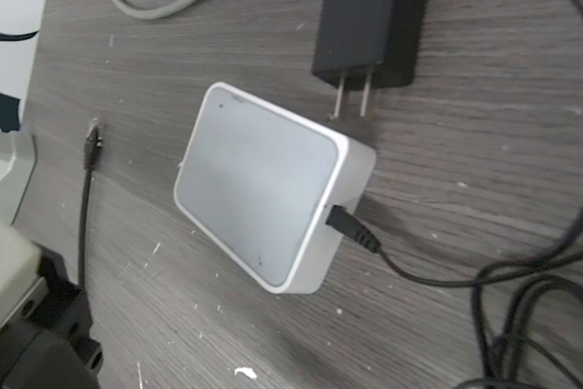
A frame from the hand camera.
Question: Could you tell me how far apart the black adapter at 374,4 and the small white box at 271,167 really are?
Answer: 7.3cm

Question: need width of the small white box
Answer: 6.9cm

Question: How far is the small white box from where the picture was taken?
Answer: 19.5cm

